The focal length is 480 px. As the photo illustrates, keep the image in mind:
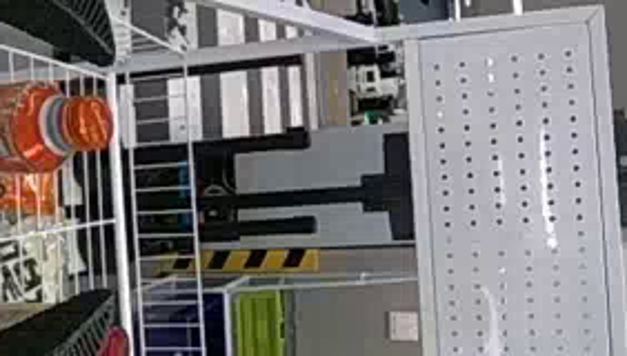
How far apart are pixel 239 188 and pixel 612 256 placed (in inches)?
76.88

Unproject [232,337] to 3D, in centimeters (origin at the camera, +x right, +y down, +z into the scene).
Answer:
(-32.3, 63.0, 189.9)

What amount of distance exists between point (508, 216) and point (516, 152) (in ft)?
0.21

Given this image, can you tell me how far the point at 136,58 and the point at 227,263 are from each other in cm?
179.0

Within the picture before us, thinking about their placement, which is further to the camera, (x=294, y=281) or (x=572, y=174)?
(x=294, y=281)

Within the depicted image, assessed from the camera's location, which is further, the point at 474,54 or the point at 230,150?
the point at 230,150

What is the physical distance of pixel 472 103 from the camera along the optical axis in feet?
1.59

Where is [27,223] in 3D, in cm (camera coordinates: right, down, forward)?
(-33.8, 5.4, 55.7)

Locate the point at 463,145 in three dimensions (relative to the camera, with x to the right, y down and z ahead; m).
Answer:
(0.150, -0.032, 0.487)

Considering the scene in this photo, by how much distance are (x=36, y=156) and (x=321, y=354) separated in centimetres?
206.8

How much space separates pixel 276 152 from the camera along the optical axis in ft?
7.54

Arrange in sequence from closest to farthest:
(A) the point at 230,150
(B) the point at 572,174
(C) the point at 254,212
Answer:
(B) the point at 572,174 < (A) the point at 230,150 < (C) the point at 254,212

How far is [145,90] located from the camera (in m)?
2.10

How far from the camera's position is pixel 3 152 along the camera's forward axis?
30.5cm

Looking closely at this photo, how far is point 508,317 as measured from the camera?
48.4 centimetres

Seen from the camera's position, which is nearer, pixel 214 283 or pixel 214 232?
pixel 214 232

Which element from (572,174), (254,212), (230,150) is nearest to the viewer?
(572,174)

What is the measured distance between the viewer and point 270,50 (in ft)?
1.75

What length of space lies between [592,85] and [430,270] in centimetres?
23.8

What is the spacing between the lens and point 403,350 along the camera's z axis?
210.9 cm

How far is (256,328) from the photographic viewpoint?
1.93 metres

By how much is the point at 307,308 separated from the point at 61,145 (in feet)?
6.58

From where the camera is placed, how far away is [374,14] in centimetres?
844.8
